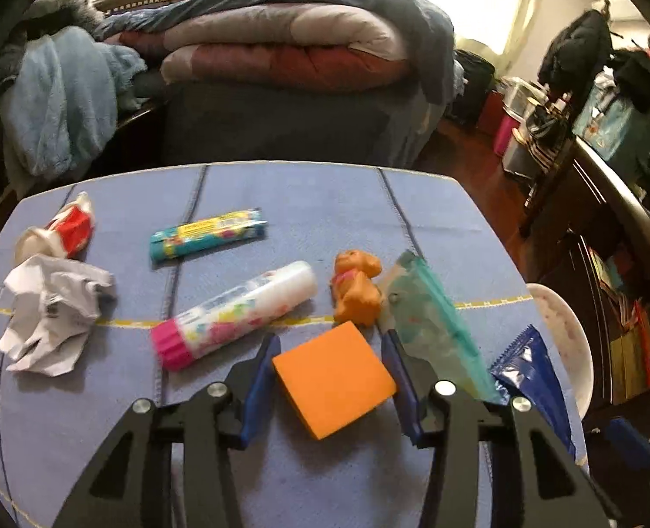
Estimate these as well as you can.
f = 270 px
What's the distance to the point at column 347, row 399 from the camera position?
8.6 centimeters
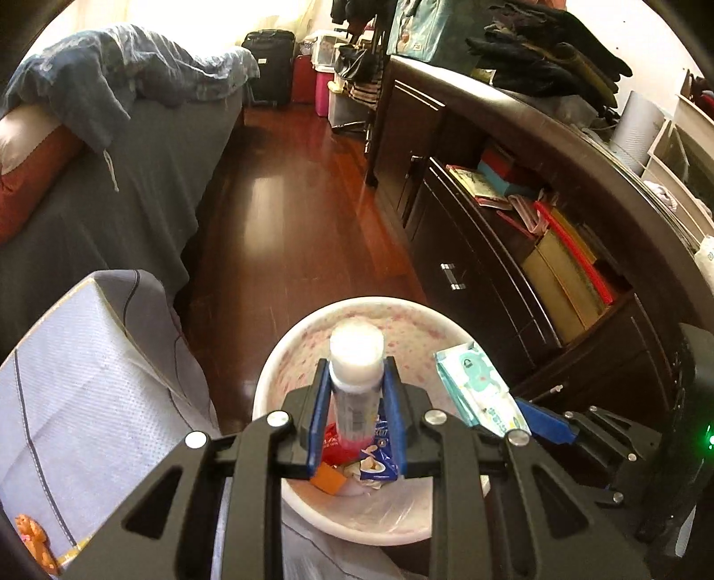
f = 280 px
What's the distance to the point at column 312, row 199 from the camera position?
109.1 centimeters
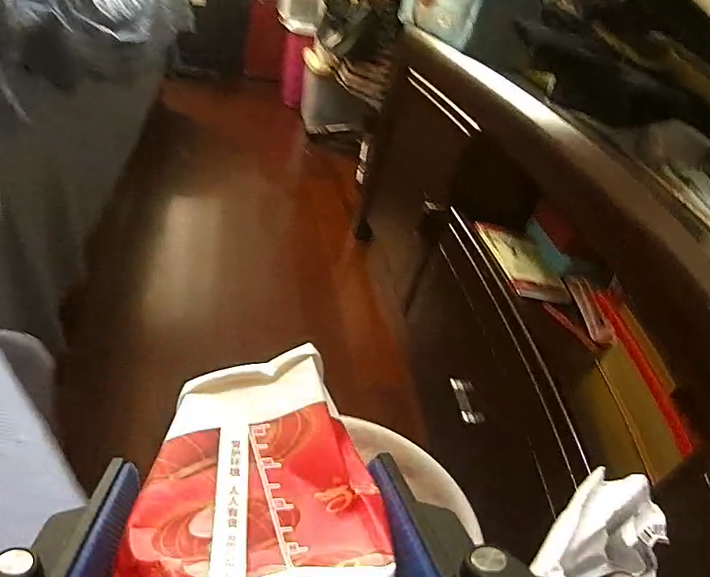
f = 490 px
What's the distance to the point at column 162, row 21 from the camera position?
121.6 centimeters
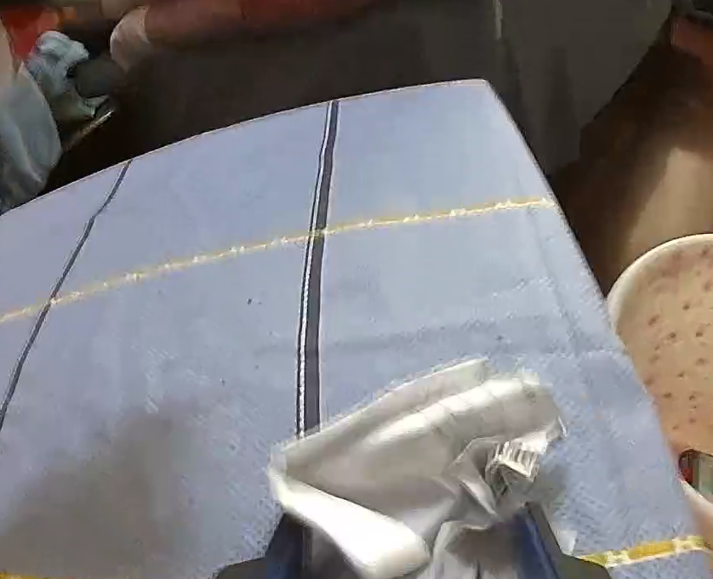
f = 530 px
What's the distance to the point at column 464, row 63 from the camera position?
52.5 centimeters
